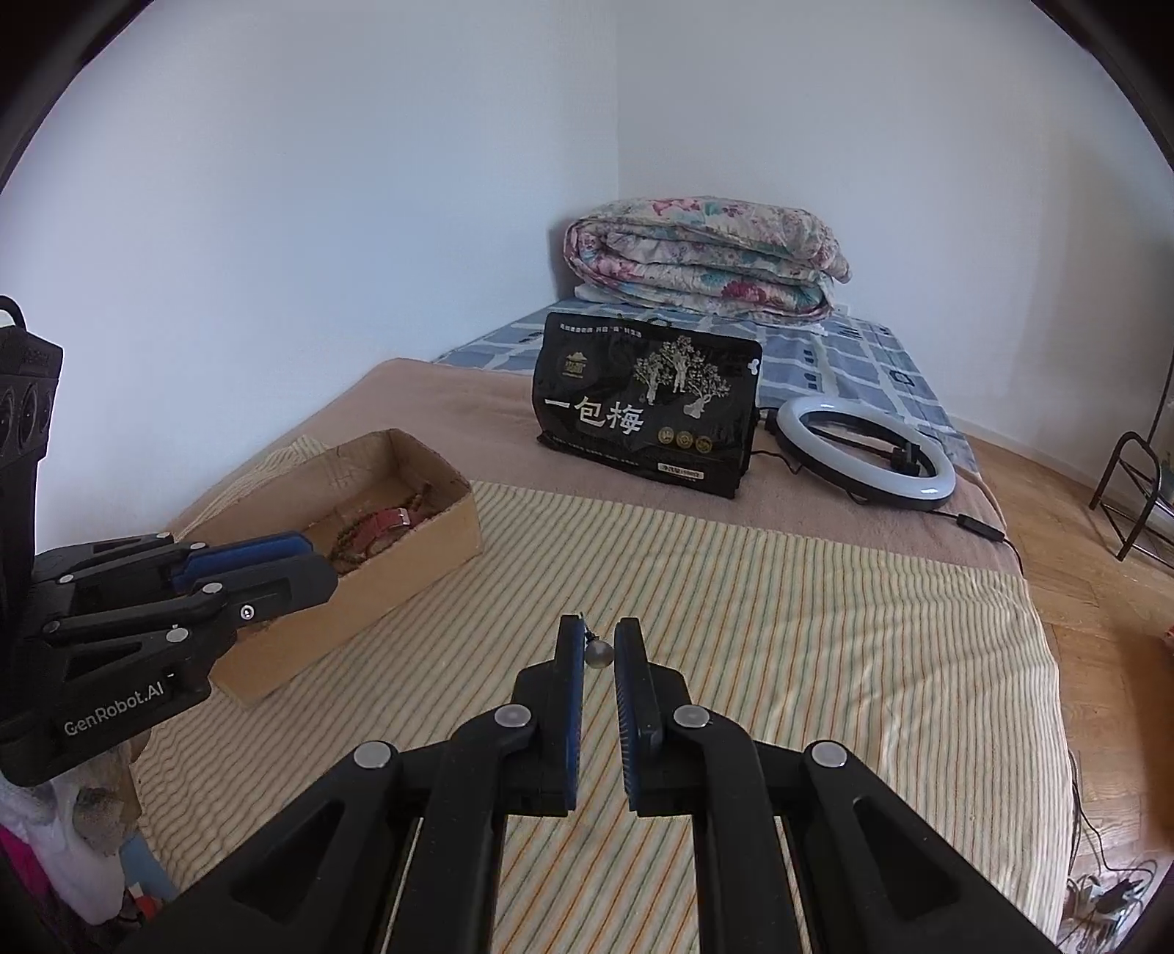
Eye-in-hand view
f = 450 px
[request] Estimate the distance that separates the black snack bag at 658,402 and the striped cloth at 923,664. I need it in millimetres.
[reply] 337 millimeters.
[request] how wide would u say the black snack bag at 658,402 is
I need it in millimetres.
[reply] 151 millimeters.
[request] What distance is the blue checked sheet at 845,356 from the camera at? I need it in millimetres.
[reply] 884 millimeters.
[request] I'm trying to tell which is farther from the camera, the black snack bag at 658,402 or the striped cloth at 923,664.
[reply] The black snack bag.
